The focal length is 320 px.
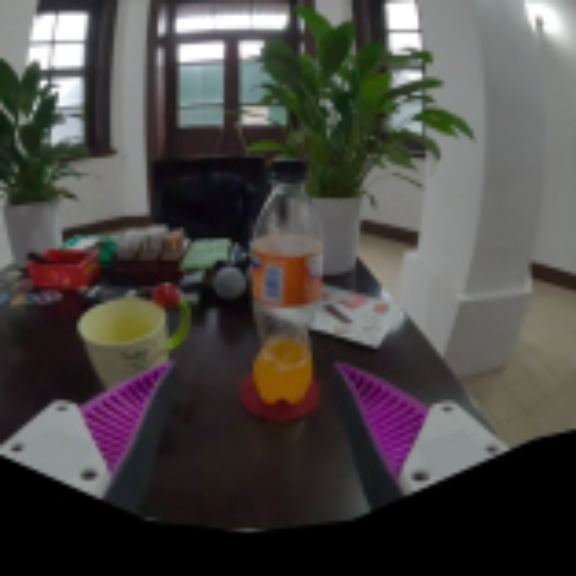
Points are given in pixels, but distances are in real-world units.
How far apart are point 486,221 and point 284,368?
3.903ft

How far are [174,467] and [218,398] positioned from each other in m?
0.109

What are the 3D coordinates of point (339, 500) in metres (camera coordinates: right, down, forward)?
(0.051, 0.193, 0.236)

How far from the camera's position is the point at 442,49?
100.1 centimetres

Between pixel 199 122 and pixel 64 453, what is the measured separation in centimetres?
406.0

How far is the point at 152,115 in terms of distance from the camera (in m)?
3.006

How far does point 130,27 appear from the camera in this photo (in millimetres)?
2365

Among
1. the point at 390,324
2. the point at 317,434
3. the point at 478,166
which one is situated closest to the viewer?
the point at 317,434

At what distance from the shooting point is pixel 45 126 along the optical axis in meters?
0.531

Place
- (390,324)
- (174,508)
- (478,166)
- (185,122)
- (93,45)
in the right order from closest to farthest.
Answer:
(174,508) → (390,324) → (478,166) → (93,45) → (185,122)

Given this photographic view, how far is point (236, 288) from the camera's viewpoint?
54.4 centimetres

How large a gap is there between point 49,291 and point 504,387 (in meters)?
1.886

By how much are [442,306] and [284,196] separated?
1.338 meters

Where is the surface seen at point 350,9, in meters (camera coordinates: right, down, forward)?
(0.870, -3.186, 2.627)

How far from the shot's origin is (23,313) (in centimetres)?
44.1

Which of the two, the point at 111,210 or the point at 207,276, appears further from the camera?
the point at 111,210

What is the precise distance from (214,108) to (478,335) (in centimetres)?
362.2

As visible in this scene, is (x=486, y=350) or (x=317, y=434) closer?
(x=317, y=434)

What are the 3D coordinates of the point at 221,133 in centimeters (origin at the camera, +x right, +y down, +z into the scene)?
(-78.8, -187.8, 354.8)

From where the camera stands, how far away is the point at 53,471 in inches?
2.13

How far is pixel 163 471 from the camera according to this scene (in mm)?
248

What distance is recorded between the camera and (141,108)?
9.603 feet

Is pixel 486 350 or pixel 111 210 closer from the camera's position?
pixel 486 350
